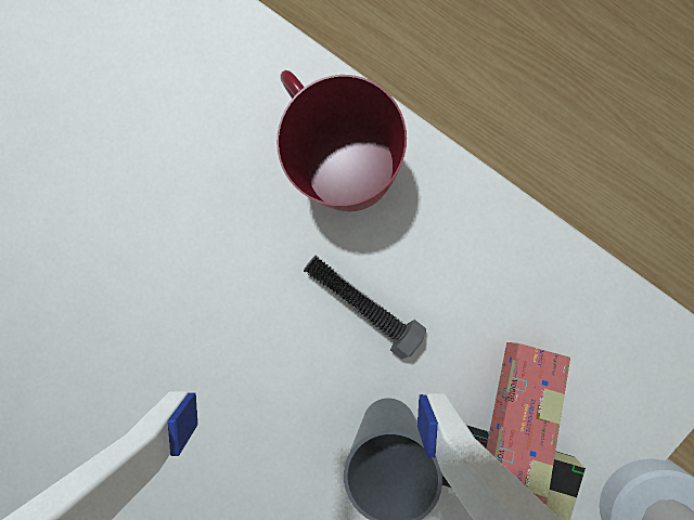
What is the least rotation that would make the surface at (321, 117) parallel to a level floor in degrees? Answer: 86
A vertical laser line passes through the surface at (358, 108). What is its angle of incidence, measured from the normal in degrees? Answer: 86
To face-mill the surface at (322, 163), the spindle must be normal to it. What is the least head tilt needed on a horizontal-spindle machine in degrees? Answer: 90
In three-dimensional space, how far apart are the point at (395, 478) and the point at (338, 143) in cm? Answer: 30.0
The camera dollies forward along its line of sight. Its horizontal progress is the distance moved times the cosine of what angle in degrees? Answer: 85
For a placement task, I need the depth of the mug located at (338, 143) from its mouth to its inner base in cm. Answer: 8.3
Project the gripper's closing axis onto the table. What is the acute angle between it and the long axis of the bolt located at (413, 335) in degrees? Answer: 37
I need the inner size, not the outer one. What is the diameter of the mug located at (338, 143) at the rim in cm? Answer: 9.1
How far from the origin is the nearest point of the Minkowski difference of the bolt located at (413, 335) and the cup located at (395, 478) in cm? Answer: 4.1
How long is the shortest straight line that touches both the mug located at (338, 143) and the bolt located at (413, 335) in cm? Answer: 4.5
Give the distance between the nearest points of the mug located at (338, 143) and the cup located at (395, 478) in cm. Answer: 16.5
